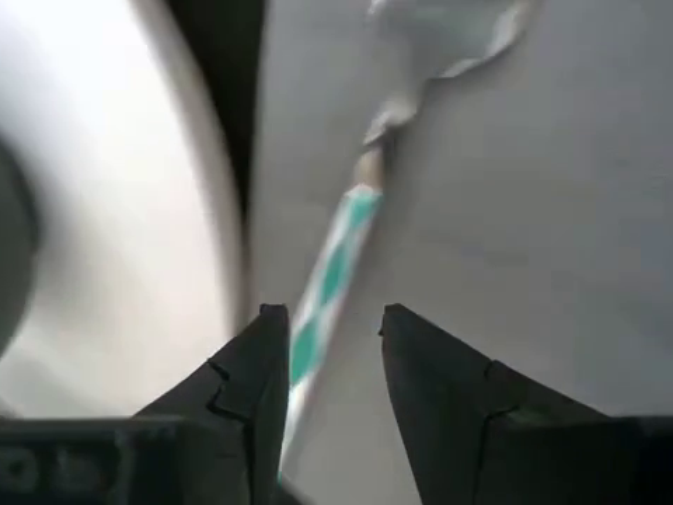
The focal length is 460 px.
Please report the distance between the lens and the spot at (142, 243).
16.1 cm.
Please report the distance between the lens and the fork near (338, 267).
13.1 cm.
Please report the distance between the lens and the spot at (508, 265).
10.9 cm.
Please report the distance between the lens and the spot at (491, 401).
6.5 cm.
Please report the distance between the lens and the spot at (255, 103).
11.9 cm.
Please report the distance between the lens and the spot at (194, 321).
16.3 cm.
